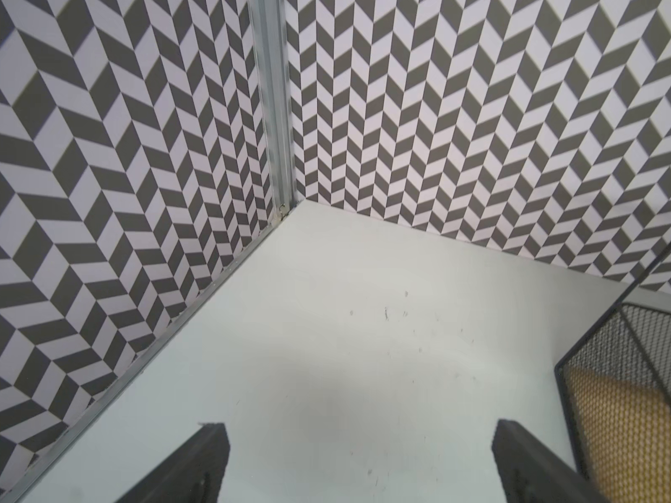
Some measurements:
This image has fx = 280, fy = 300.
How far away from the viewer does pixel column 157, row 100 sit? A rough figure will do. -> About 11 inches from the camera.
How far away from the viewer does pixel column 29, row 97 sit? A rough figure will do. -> About 8 inches from the camera.
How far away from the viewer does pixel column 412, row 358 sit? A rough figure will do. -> About 11 inches from the camera.
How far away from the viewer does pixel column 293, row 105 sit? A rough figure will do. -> About 18 inches from the camera.
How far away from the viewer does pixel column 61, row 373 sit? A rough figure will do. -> About 10 inches from the camera.
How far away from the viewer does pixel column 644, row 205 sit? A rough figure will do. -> About 14 inches from the camera.
